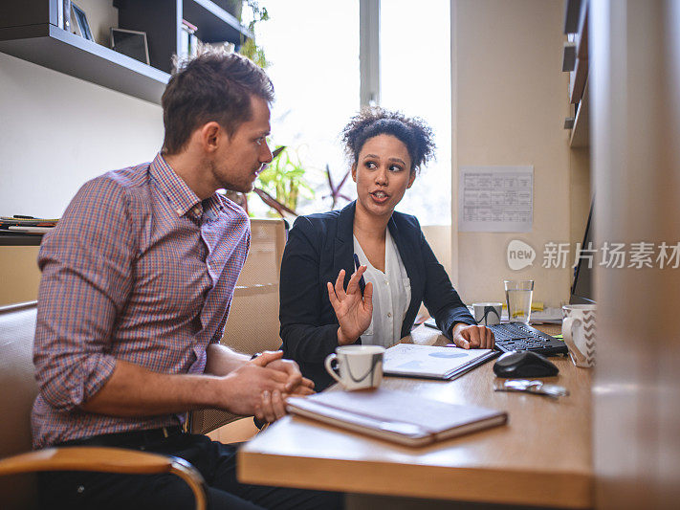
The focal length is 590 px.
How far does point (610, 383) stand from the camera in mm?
506

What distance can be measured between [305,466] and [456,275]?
77.3 inches

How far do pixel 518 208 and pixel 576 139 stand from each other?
370 millimetres

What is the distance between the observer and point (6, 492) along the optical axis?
0.94 meters

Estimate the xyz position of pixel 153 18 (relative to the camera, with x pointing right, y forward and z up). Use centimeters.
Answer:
(-82, 258, 103)

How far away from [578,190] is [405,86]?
3.91 feet

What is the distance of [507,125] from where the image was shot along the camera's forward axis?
2481 mm

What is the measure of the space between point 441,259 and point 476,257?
341 millimetres

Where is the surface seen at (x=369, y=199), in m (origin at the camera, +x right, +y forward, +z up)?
(0.09, 1.86, 0.17)

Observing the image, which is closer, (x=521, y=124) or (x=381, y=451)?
(x=381, y=451)

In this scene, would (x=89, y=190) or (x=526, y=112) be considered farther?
(x=526, y=112)

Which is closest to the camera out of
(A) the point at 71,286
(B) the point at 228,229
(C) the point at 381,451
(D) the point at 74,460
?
(C) the point at 381,451

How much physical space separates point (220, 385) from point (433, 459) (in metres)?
0.54

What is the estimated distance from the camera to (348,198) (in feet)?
10.4

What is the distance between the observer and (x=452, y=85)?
2.53 metres

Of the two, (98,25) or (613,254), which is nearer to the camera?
(613,254)

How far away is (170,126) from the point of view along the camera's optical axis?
4.49 ft

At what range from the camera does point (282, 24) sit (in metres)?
3.48

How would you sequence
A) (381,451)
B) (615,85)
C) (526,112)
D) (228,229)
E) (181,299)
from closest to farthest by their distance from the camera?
(615,85)
(381,451)
(181,299)
(228,229)
(526,112)

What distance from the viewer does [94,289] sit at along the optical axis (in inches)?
39.9

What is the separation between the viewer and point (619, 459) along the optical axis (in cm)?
48

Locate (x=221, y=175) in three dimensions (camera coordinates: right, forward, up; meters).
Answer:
(-0.27, 1.36, 0.18)

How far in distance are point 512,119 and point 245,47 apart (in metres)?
1.53
